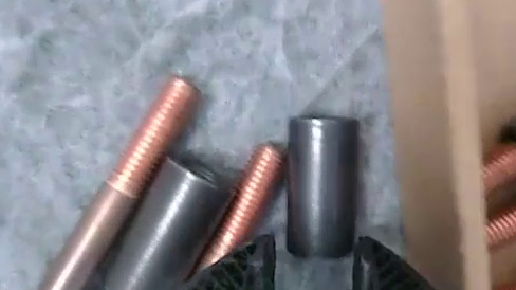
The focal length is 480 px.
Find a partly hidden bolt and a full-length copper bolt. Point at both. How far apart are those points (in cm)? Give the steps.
Partly hidden bolt: at (243, 204), depth ≈ 12.8 cm
Full-length copper bolt: at (91, 248), depth ≈ 11.9 cm
Difference across the image ≈ 3.8 cm
Depth difference = 12.8 − 11.9 = 0.9 cm
Distance = √(difference across the image² + depth difference²) = √(3.8² + 0.9²) = 3.9 cm
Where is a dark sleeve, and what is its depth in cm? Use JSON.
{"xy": [323, 186], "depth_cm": 12.3}
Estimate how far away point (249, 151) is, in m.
0.13
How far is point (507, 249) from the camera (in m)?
0.15
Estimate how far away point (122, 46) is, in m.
0.12
